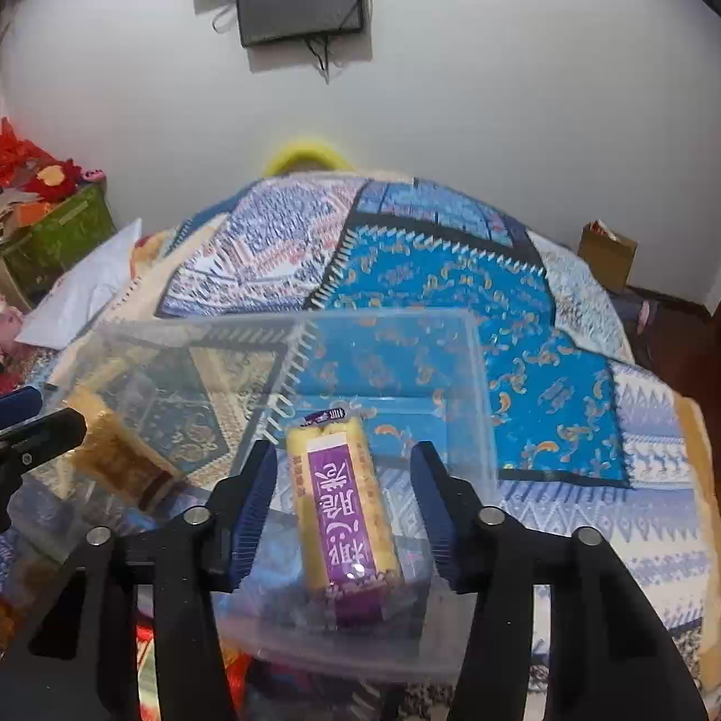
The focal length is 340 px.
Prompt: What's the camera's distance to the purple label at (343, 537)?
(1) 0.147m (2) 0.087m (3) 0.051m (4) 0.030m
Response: 1

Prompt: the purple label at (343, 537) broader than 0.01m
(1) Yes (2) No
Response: 1

